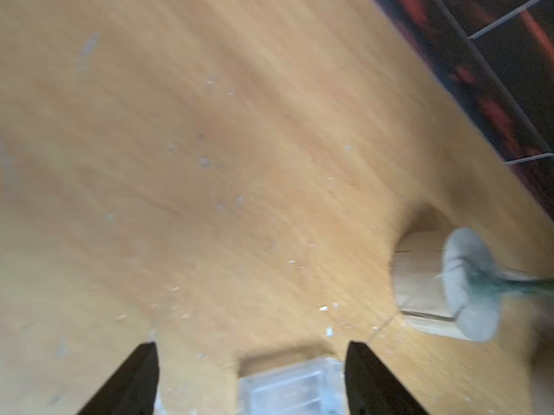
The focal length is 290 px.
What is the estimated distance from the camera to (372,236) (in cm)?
29.8

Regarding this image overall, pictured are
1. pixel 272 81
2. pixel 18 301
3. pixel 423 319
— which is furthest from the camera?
pixel 423 319

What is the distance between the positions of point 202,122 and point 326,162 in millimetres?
124

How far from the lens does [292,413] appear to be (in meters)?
0.212

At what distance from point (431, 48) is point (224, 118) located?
0.343m

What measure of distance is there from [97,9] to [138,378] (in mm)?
223

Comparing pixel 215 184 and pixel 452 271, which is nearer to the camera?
pixel 215 184

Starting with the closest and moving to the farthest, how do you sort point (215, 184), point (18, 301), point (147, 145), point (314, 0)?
point (18, 301), point (147, 145), point (215, 184), point (314, 0)

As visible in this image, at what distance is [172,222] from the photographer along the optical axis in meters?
0.192

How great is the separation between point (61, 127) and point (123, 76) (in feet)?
0.174

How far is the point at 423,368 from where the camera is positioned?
0.308 metres

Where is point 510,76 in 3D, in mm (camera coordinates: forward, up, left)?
(405, 163, -303)

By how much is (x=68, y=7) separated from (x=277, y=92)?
0.549ft

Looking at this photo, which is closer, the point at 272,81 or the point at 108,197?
the point at 108,197

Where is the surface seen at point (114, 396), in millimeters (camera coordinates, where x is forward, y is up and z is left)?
(66, -42, 39)

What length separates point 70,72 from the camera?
0.169 meters

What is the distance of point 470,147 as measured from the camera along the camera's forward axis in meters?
0.434

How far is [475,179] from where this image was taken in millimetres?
428

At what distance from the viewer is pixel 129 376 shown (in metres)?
0.074

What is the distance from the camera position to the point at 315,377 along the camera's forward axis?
0.227 meters

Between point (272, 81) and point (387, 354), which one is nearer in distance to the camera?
point (272, 81)

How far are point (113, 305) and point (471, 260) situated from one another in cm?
30.0

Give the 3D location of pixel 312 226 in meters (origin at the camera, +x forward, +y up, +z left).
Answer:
(0.259, -0.015, -0.030)
